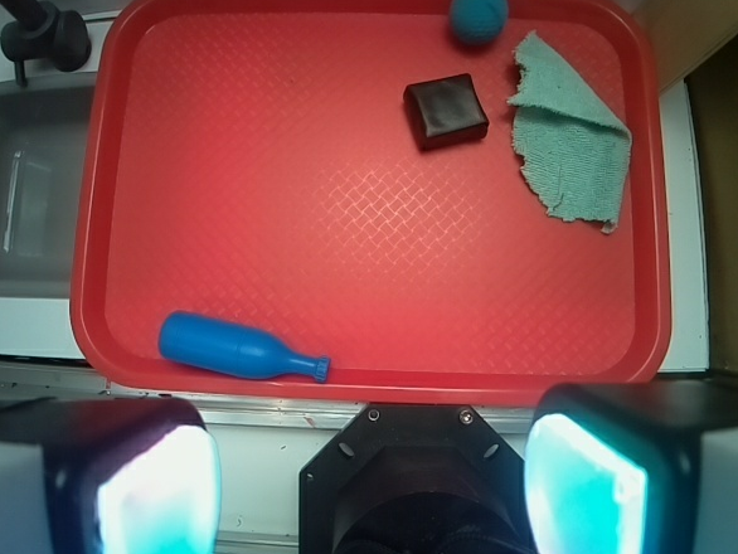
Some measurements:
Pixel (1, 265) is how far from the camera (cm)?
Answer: 30.8 centimetres.
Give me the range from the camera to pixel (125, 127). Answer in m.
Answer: 0.306 metres.
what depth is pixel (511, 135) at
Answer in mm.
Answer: 303 millimetres.
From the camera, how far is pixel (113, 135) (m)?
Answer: 0.301 metres.
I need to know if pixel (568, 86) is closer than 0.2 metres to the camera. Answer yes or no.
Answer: No.
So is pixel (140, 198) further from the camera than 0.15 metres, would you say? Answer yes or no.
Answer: Yes.
